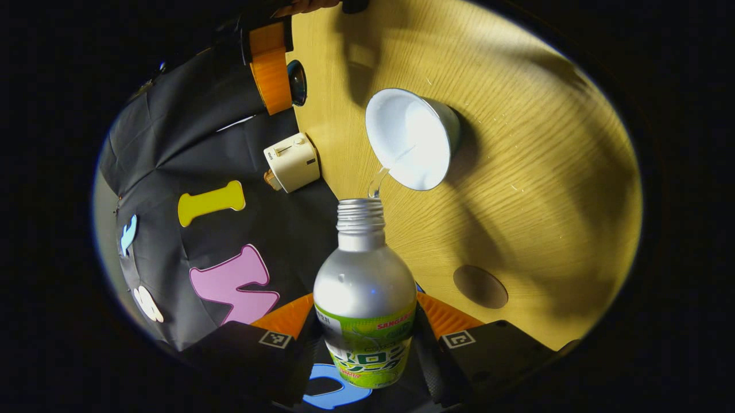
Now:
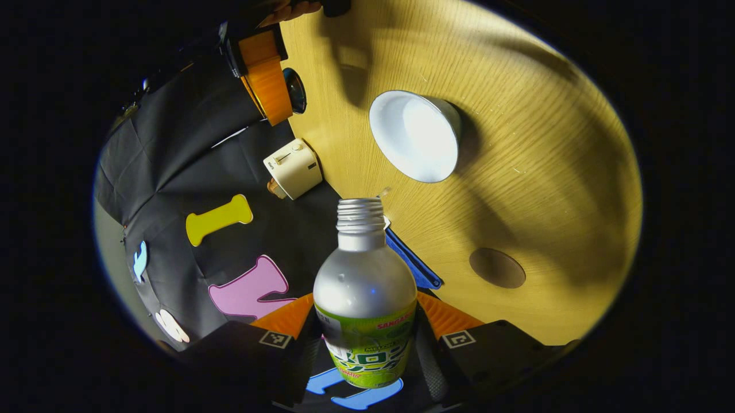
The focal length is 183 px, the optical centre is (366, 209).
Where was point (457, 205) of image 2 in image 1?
[447, 218]
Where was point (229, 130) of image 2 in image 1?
[236, 116]
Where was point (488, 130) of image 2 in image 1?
[489, 141]
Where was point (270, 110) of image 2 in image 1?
[269, 99]
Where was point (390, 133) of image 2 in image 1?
[385, 134]
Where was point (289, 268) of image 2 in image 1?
[273, 261]
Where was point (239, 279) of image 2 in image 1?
[221, 265]
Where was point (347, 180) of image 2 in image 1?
[343, 180]
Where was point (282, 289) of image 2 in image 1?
[263, 281]
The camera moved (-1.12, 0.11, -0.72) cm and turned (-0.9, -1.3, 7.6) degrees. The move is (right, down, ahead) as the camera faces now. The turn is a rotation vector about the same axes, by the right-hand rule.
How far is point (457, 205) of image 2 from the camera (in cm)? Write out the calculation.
In image 1: (447, 218)
Lens distortion: too large to triangulate
Estimated depth ≈ 19.4 cm
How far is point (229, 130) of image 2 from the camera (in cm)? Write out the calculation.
In image 1: (236, 116)
Lens distortion: too large to triangulate
Estimated depth ≈ 50.6 cm
